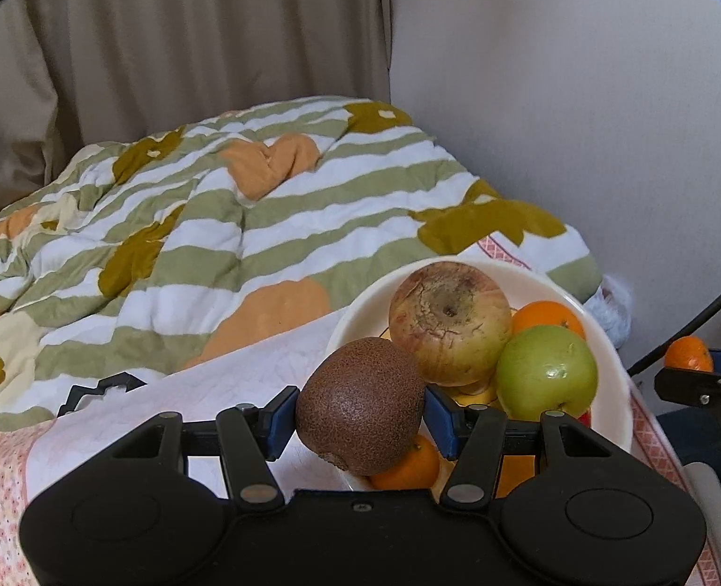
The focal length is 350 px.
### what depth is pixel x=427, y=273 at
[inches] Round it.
8 inches

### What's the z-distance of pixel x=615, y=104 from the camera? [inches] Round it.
18 inches

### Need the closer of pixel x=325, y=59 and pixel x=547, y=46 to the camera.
Pixel x=547, y=46

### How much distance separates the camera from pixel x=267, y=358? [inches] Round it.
9 inches

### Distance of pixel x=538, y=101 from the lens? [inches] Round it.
24 inches

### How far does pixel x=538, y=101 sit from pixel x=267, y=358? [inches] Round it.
29 inches

